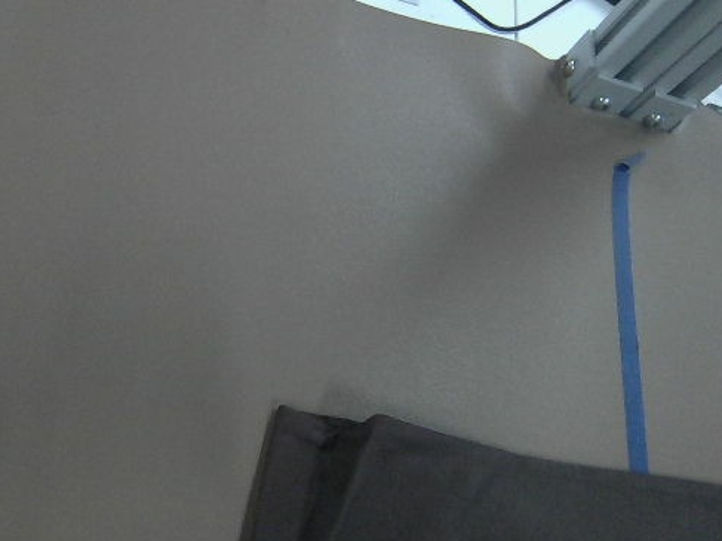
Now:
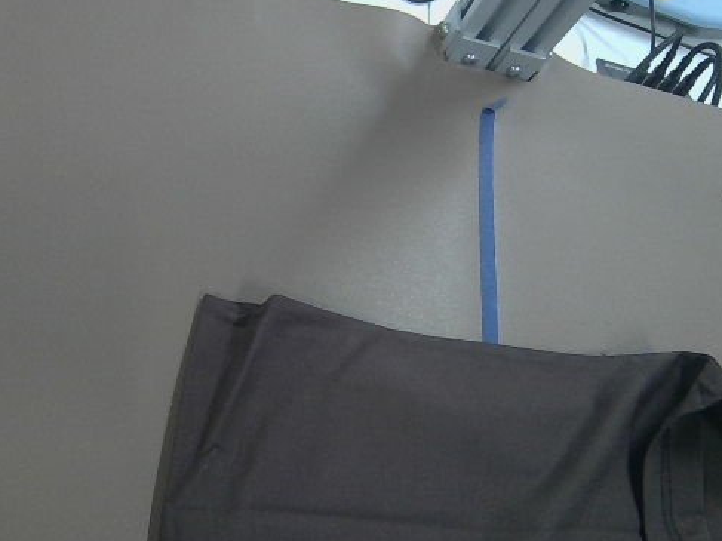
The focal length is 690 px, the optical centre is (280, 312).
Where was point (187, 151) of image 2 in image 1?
[257, 211]
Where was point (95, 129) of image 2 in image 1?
[141, 179]
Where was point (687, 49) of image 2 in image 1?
out of view
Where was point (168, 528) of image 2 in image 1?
out of view
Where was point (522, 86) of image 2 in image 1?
[661, 138]
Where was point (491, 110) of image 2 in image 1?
[626, 167]
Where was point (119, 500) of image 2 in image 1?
out of view
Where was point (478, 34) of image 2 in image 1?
[617, 74]
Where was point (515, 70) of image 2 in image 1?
[655, 119]
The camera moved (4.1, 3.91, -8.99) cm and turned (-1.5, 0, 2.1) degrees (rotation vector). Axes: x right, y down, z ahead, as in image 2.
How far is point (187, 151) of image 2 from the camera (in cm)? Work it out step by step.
In image 1: (257, 211)
Lens distortion: small
Without the rotation = (257, 211) rotated by (1.5, 0, -2.1) degrees = (253, 193)
Shift in x = 253 − 187 = 66 px
Pixels from centre = 253 − 280 = -27 px
Depth = (focal length × move right − pixels from centre × move ahead) / shift = (690 × 4.1 − (-27) × (-8.99)) / 66 = (2829 − 242.73) / 66 = 2586.27 / 66 = 39.2 cm
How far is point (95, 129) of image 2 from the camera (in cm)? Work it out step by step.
In image 1: (141, 179)
Lens distortion: small
Without the rotation = (141, 179) rotated by (1.5, 0, -2.1) degrees = (135, 165)
Shift in x = 135 − 95 = 40 px
Pixels from centre = 135 − 280 = -145 px
Depth = (focal length × move right − pixels from centre × move ahead) / shift = (690 × 4.1 − (-145) × (-8.99)) / 40 = (2829 − 1303.55) / 40 = 1525.45 / 40 = 38.1 cm
